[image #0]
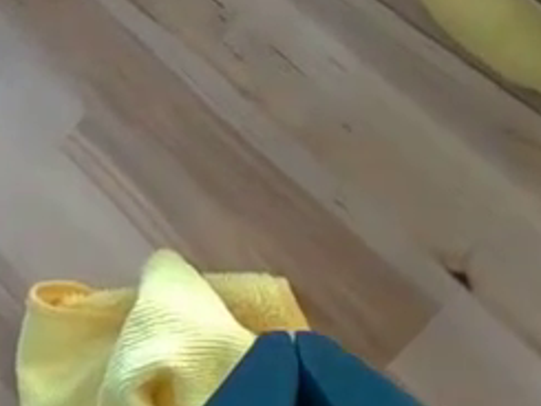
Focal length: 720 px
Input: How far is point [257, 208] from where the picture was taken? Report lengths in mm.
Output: Approx. 305 mm
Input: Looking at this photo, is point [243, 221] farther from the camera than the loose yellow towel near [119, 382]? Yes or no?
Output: Yes
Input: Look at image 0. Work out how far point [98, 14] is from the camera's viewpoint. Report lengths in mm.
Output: Approx. 332 mm
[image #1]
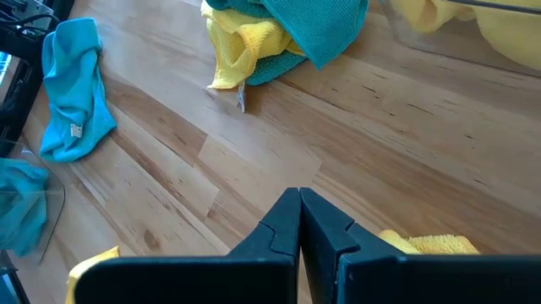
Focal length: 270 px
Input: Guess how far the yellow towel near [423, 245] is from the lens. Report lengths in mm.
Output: Approx. 193 mm
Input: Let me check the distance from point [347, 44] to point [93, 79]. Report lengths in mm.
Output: Approx. 405 mm
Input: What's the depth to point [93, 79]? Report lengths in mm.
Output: Approx. 433 mm
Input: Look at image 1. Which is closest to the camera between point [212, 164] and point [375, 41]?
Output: Point [375, 41]
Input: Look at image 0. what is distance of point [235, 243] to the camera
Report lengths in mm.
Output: Approx. 303 mm
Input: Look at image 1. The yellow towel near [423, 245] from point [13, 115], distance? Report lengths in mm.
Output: Approx. 725 mm
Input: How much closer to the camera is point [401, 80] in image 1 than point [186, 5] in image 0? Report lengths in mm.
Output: 100 mm
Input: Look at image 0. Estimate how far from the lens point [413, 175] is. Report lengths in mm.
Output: Approx. 303 mm
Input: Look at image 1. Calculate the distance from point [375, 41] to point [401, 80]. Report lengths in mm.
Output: Approx. 45 mm
